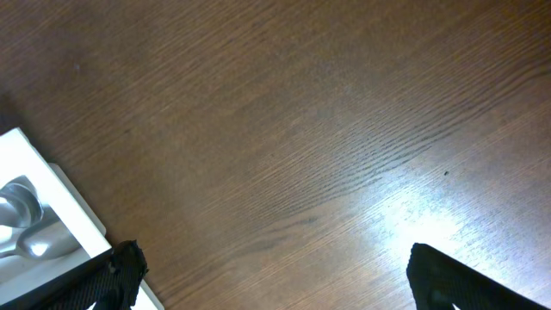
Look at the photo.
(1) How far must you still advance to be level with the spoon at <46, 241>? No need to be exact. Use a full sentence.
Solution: The forward distance from the fingertips along the gripper's pointing direction to the spoon at <46, 241> is 12 centimetres.
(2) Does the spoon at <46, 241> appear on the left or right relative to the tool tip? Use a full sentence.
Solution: Aligning the TCP with the spoon at <46, 241> requires a shift to the left.
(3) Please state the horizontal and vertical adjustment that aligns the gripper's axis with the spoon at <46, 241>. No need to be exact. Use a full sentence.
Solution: To center the spoon at <46, 241> on the tool axis, the gripper moves 20 centimetres to the left and 10 centimetres down.
